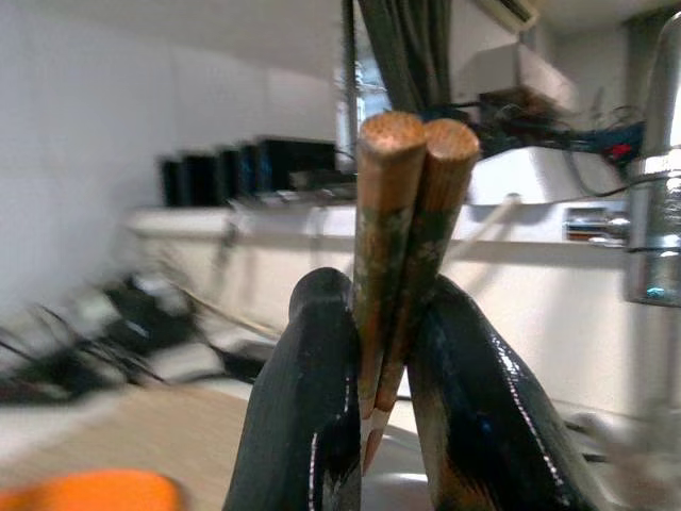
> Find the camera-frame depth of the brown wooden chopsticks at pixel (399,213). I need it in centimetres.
6.2 cm
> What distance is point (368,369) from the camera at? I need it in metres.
0.085 m
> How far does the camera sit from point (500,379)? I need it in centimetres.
6.2 cm
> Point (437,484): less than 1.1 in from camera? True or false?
False
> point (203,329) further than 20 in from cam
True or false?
True
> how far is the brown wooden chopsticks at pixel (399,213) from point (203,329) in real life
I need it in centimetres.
76.0 cm
